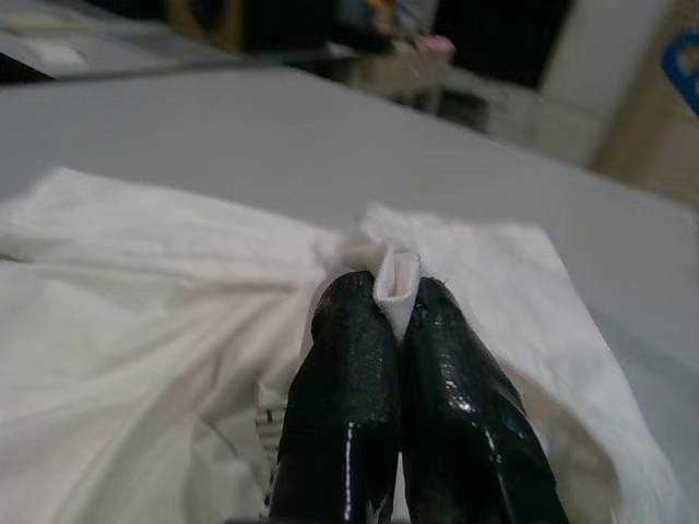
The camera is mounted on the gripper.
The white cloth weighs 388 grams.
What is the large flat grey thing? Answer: It looks like a tabletop.
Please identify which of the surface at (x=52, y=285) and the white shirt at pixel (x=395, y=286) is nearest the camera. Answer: The white shirt at pixel (x=395, y=286).
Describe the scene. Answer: A black two-fingered gripper is pinching a fold of white cloth above a grey table. The rest of the cloth lies rumpled around it. The background is blurry, with a blue object at the right edge.
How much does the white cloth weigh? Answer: The white cloth weighs 388 grams.
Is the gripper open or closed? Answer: Closed, pinching some fabric.
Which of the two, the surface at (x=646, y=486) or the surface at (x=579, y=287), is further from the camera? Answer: The surface at (x=579, y=287).
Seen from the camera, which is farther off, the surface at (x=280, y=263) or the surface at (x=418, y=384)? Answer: The surface at (x=280, y=263).
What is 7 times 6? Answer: 42
